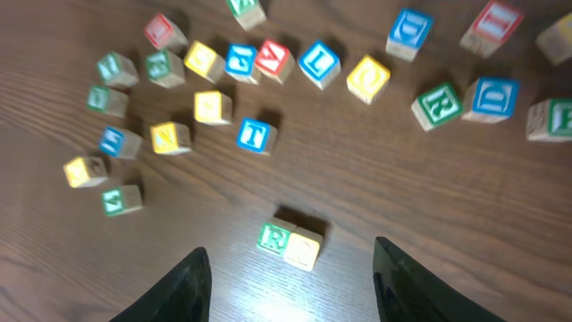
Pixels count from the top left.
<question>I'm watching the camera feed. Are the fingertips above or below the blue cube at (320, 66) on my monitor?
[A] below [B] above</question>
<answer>A</answer>
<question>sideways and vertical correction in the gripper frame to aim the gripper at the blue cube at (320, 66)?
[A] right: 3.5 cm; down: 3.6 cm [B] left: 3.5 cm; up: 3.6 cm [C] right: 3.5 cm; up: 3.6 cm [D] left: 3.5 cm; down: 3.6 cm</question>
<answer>C</answer>
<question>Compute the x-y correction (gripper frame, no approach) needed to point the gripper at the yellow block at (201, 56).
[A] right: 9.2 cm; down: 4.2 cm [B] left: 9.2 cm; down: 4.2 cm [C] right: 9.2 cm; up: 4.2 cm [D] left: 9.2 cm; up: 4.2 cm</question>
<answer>D</answer>
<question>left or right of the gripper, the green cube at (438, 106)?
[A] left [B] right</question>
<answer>B</answer>
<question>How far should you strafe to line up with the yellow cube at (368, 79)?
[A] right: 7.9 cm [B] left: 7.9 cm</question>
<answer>A</answer>
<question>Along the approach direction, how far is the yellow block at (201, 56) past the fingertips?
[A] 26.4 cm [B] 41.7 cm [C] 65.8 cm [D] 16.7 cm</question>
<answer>A</answer>
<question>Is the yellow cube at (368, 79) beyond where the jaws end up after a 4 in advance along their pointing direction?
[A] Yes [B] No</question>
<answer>A</answer>
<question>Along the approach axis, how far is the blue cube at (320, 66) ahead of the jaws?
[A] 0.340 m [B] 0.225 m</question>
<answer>B</answer>
